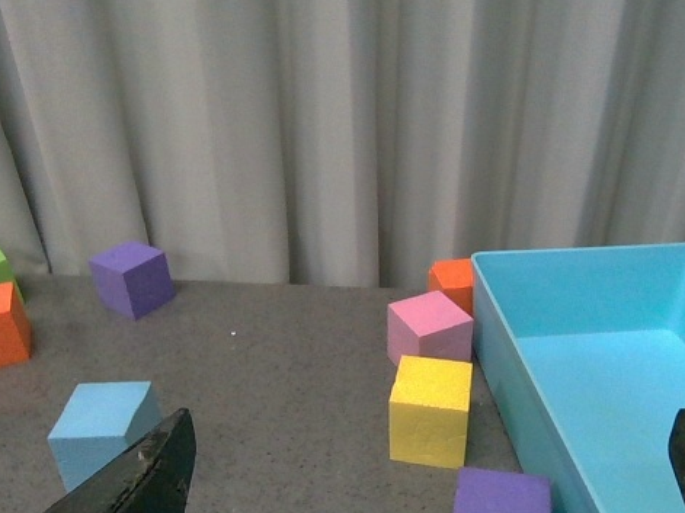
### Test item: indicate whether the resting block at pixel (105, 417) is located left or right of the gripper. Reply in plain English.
Left, judging by the image.

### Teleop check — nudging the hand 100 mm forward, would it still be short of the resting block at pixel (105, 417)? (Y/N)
Y

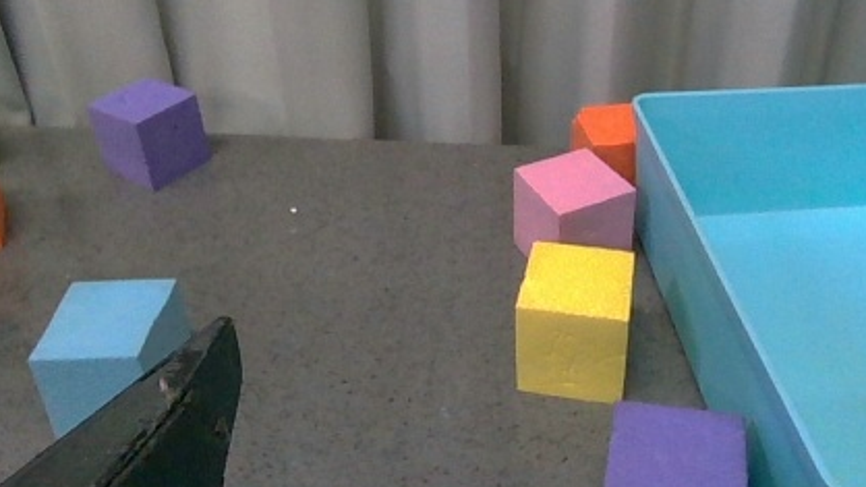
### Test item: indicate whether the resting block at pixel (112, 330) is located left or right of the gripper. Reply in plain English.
Left, judging by the image.

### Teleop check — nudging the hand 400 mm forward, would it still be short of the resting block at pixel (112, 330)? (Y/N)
N

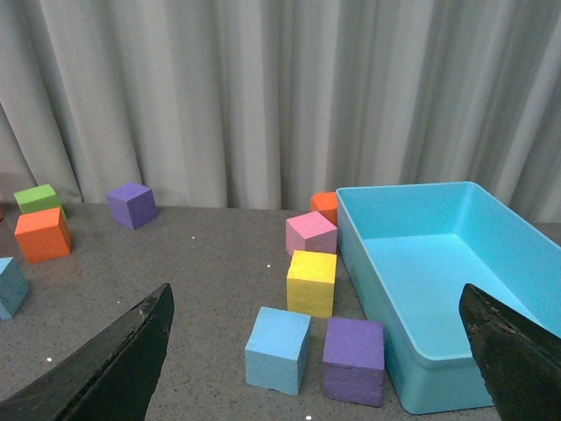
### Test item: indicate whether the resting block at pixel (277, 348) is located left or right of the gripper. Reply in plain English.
Left, judging by the image.

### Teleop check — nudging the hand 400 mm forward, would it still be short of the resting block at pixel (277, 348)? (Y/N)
N

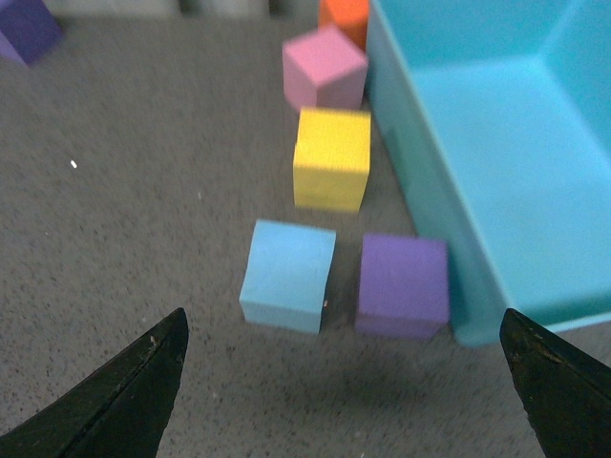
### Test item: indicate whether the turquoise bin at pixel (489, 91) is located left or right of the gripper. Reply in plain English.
Right, judging by the image.

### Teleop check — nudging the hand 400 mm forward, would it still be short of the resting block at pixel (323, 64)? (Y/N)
N

